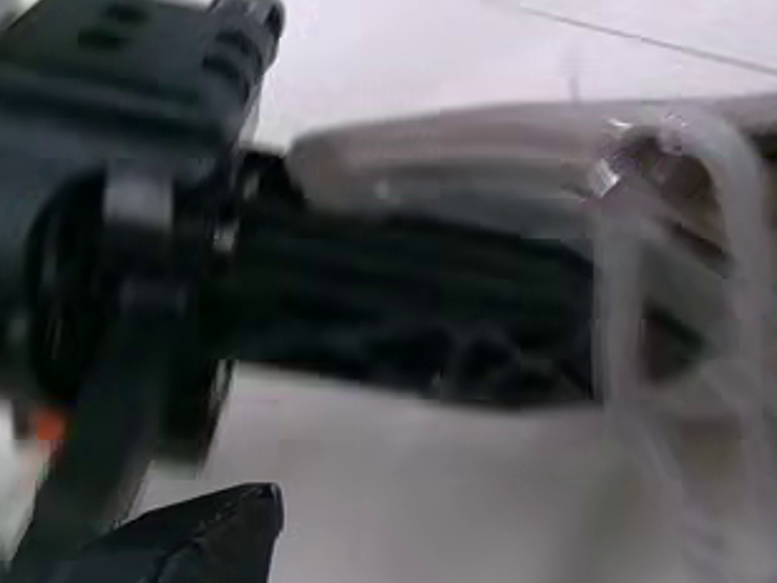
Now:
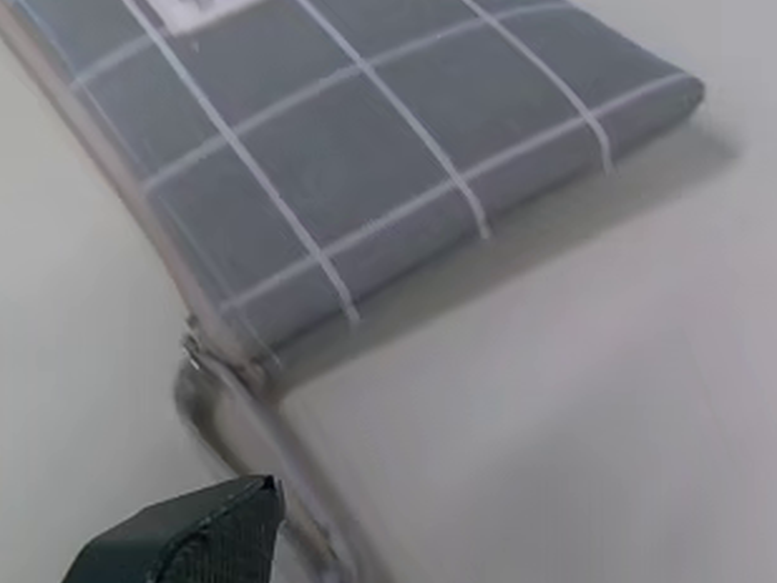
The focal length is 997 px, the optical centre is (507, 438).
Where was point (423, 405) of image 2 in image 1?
out of view
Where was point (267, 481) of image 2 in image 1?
on the gripper
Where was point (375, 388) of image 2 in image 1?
out of view
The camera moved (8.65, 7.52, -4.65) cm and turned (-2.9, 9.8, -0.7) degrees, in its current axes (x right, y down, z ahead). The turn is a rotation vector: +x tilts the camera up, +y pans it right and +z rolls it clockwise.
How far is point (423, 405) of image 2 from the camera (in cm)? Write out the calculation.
Match in image 1: out of view, so can't triangulate
Estimated depth ≈ 19.7 cm
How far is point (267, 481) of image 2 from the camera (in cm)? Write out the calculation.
Match in image 1: it moves with the camera, so can't triangulate
Estimated depth ≈ 10.0 cm
